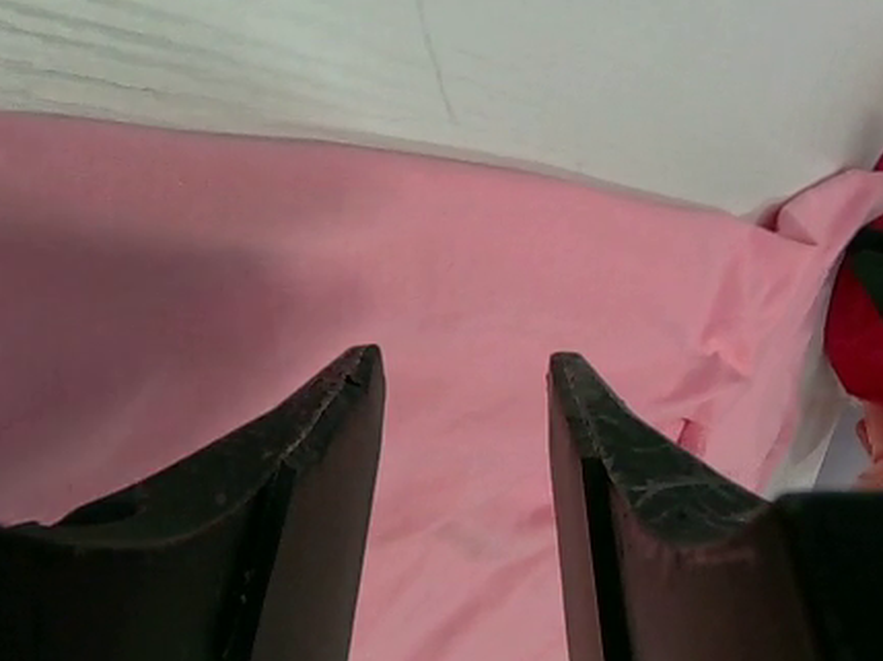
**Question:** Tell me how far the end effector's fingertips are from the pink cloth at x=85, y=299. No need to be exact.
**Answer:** 0.06 meters

